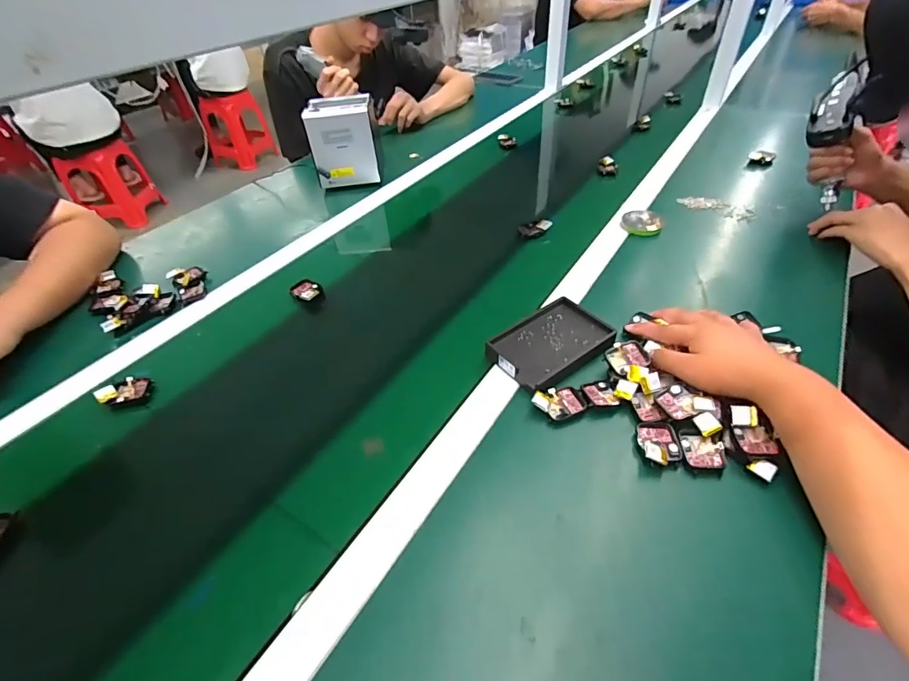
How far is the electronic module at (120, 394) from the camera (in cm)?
53.4
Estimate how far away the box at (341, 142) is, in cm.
91.7
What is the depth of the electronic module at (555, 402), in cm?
48.1
